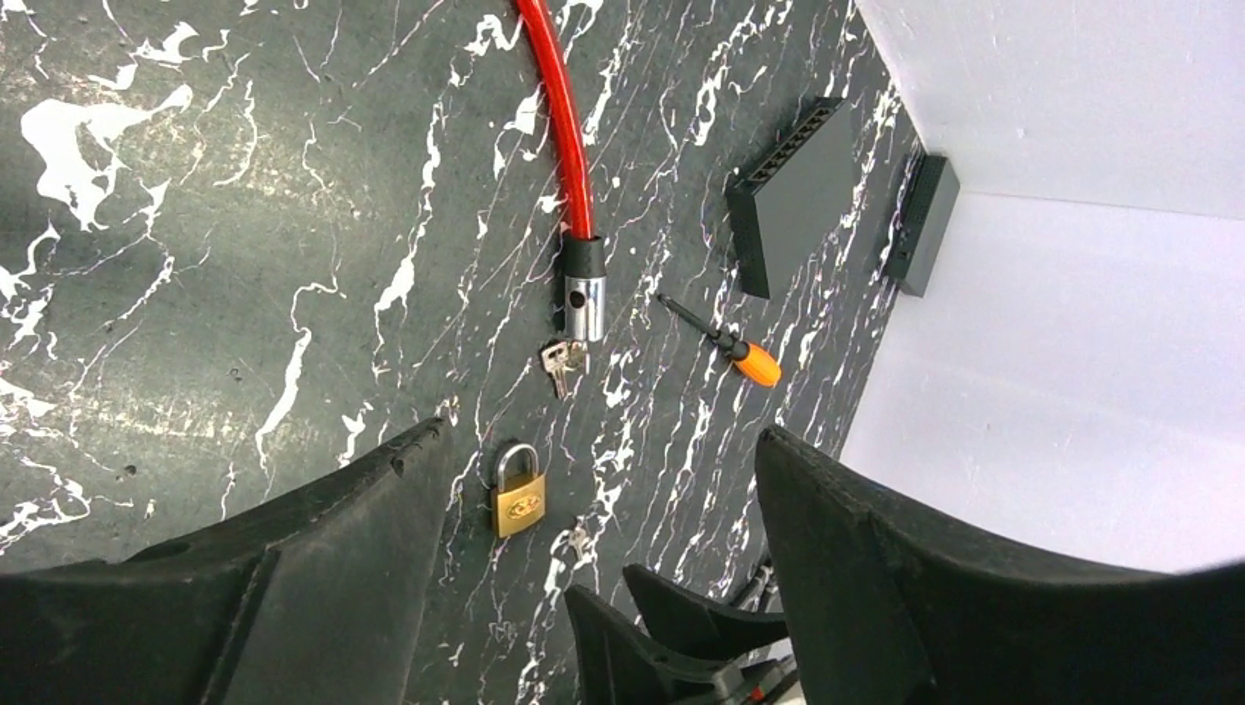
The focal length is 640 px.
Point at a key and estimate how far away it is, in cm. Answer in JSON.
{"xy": [555, 353], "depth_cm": 38.3}
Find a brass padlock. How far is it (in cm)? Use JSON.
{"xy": [520, 485], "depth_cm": 38.5}
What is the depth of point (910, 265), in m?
0.788
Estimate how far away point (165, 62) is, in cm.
21.0
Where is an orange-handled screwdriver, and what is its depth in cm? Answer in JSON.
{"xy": [745, 353], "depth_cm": 53.6}
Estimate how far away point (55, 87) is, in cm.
19.3
